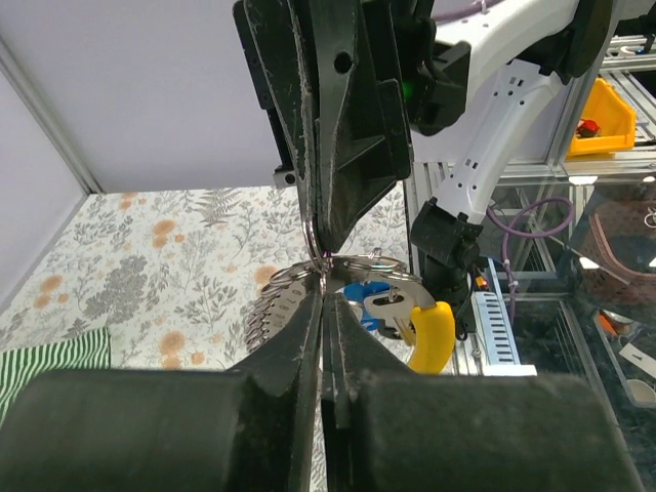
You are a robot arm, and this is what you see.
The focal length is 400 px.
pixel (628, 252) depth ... 63.9 cm
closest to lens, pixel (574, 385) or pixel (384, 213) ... pixel (574, 385)
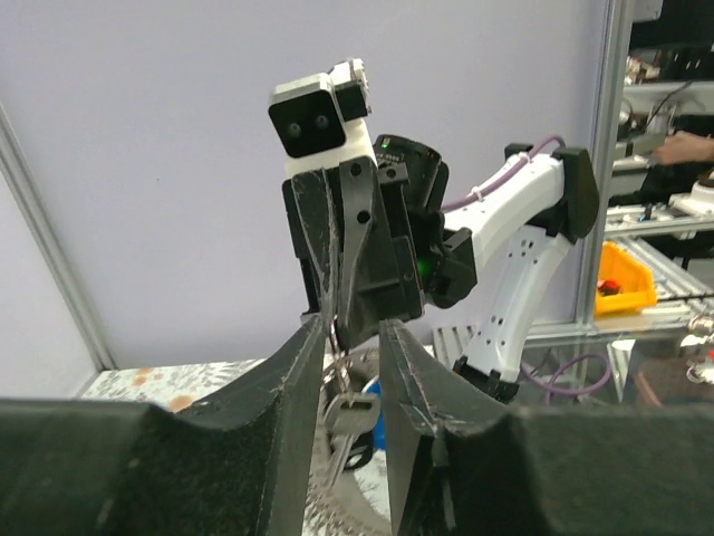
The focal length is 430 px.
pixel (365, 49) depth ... 68.9 cm
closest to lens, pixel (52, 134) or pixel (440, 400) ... pixel (440, 400)
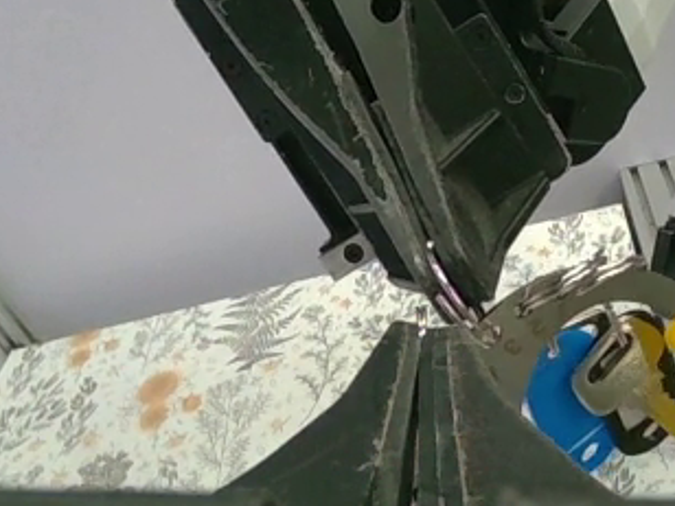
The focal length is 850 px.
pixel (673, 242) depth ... 52.3 cm
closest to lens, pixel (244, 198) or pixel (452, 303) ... pixel (452, 303)
